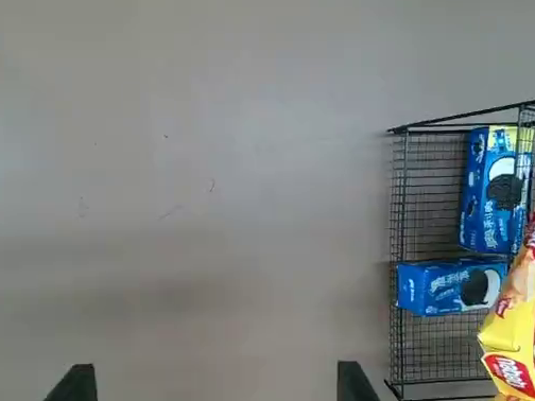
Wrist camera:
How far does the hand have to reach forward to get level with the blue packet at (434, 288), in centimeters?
35.6 cm.
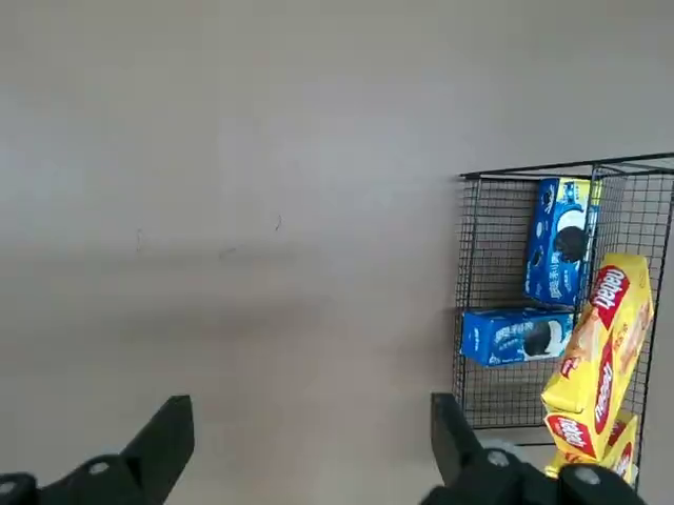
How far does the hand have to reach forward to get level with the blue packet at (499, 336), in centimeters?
34.8 cm.
